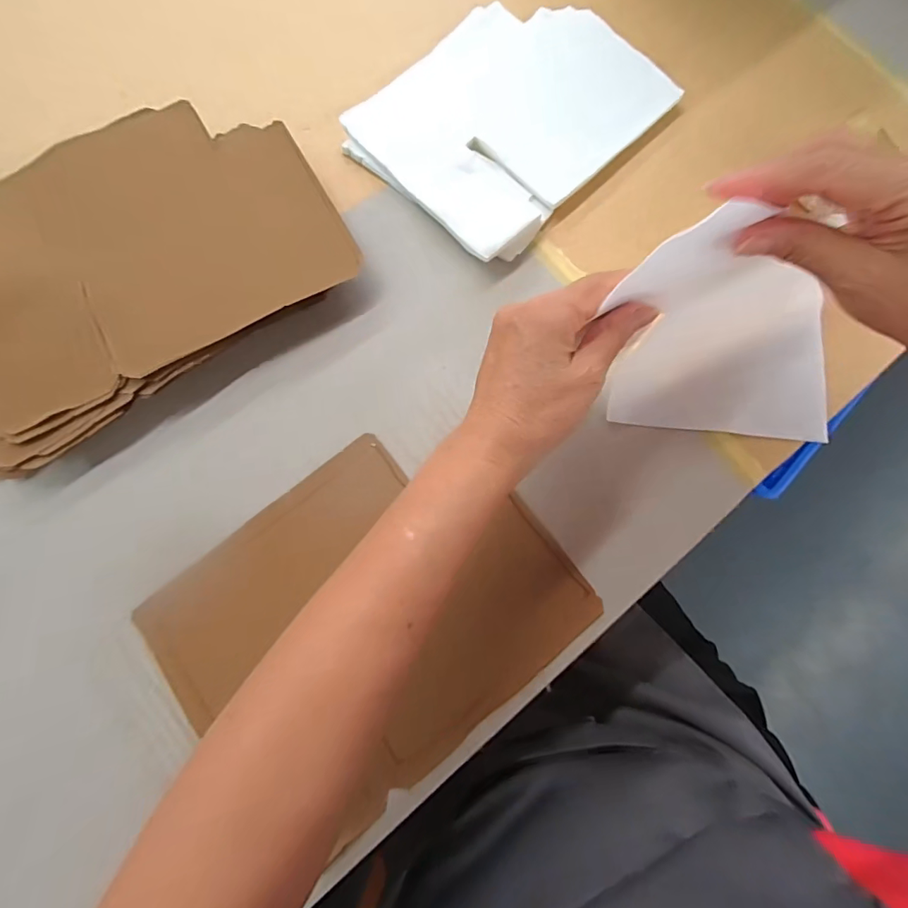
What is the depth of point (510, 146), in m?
0.39
